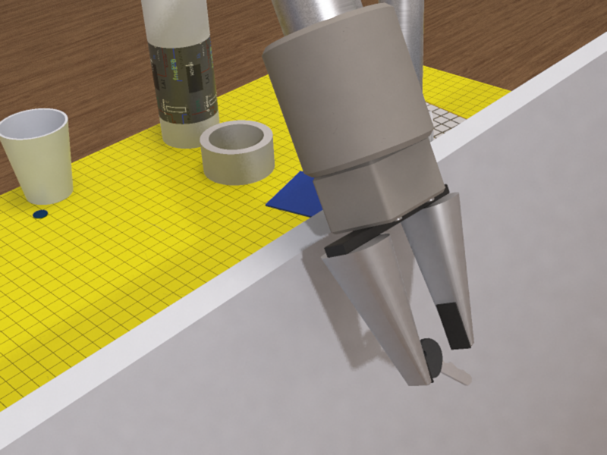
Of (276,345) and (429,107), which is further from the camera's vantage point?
(429,107)

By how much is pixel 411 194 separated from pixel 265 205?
62.9 centimetres

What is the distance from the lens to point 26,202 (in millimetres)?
1079

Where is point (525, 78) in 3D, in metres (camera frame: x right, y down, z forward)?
(0.890, -0.598, 3.244)

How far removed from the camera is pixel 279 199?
3.455ft

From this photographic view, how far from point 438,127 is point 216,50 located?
261.4 centimetres

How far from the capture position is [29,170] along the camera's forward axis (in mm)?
1035

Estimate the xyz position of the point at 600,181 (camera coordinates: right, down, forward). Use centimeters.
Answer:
(28.9, -4.5, 78.8)

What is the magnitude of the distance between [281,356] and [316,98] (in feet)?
0.534

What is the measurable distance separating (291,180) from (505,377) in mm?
428

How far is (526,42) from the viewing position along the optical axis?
3557mm

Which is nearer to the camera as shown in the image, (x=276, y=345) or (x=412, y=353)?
(x=412, y=353)

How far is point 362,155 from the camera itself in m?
0.405

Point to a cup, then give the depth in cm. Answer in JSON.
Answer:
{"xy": [39, 154], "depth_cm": 102.2}

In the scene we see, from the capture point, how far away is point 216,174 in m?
1.093

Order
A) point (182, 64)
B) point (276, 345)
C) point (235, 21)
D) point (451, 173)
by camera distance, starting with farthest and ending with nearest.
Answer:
1. point (235, 21)
2. point (182, 64)
3. point (451, 173)
4. point (276, 345)

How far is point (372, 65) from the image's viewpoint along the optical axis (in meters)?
0.401

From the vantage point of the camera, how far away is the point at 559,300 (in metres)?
0.825
